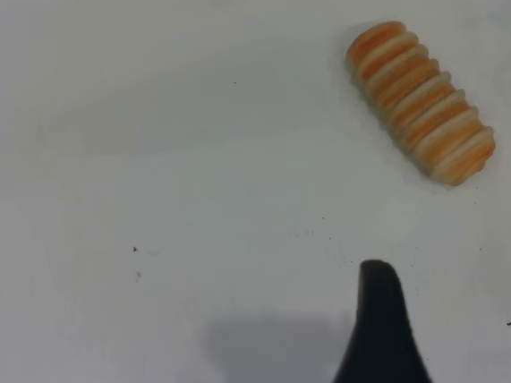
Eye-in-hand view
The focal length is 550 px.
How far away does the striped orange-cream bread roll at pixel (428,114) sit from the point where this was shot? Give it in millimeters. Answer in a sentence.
Seen from the camera, the striped orange-cream bread roll at pixel (428,114) lies at a depth of 431 mm.
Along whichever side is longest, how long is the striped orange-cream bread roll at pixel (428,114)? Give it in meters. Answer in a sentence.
The longest visible dimension of the striped orange-cream bread roll at pixel (428,114) is 0.146 m.
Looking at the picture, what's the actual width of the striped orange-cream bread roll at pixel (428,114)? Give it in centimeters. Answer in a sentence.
For the striped orange-cream bread roll at pixel (428,114), the width is 6.1 cm.
